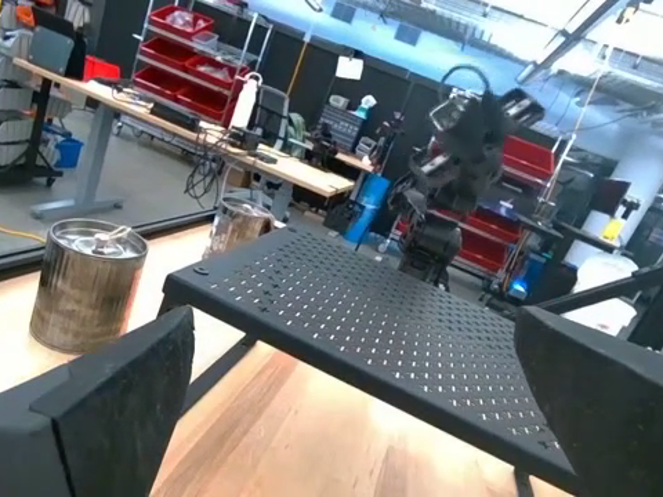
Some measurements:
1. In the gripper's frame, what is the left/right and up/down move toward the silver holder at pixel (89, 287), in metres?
left 0.191 m, down 0.088 m
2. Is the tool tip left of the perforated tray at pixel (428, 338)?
yes
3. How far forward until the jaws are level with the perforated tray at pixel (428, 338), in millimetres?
154 mm
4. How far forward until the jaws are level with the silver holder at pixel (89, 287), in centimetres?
22.0 cm
